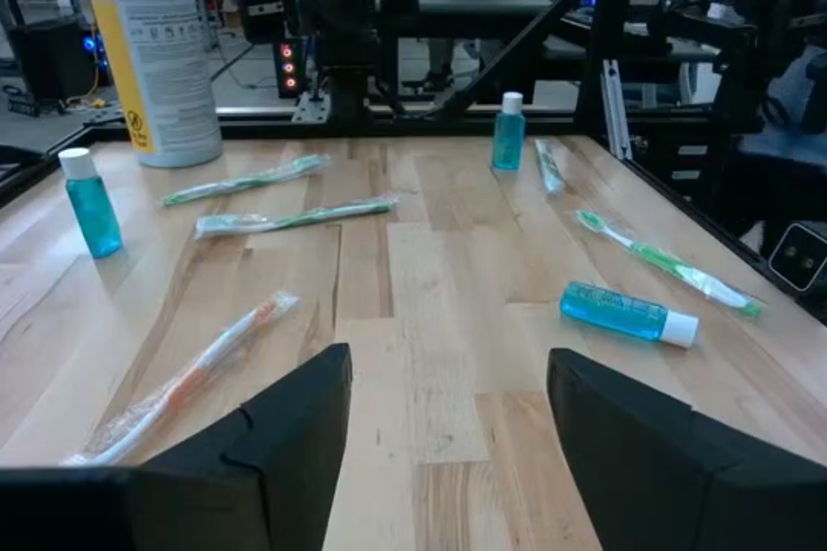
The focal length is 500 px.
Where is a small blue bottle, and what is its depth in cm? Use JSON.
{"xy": [86, 185], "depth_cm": 40.4}
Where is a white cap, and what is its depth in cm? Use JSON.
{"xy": [679, 334], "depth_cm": 33.2}
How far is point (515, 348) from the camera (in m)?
0.336
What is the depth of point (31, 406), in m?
0.292
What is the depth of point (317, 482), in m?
0.081
